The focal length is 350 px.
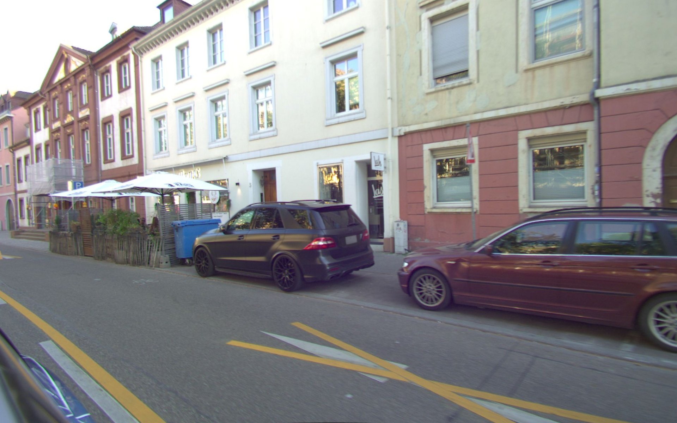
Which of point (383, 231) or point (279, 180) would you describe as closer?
point (383, 231)

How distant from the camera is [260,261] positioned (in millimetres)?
7206

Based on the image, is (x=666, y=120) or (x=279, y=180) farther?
(x=279, y=180)

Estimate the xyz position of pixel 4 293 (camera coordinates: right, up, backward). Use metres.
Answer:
(-6.66, -1.64, -7.12)

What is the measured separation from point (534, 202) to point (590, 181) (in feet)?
3.86

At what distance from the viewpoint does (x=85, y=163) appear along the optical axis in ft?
78.4

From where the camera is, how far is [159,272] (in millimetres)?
9483

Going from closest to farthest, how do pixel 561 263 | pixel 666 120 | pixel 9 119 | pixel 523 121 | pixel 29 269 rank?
pixel 561 263 → pixel 666 120 → pixel 523 121 → pixel 29 269 → pixel 9 119

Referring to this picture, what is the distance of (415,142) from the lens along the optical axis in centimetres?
1006

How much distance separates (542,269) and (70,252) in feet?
54.6

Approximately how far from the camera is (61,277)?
9.05 metres

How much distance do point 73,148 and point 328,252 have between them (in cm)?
2659

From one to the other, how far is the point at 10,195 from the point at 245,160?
34.6 metres

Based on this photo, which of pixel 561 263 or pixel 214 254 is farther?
pixel 214 254

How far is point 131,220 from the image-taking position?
10914 mm

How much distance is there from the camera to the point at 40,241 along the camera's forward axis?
21.5 metres

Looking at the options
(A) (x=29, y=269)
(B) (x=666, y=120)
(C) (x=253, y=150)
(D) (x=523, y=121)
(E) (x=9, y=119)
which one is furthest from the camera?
(E) (x=9, y=119)

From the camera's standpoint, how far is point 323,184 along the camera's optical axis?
12.5m

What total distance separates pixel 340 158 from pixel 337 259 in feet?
19.0

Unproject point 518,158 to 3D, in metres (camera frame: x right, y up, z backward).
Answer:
(4.41, 1.19, -8.36)

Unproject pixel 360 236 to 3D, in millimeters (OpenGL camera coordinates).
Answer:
(545, -506, -7060)

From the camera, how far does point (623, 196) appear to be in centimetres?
705

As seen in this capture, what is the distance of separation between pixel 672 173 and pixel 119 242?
47.6 feet
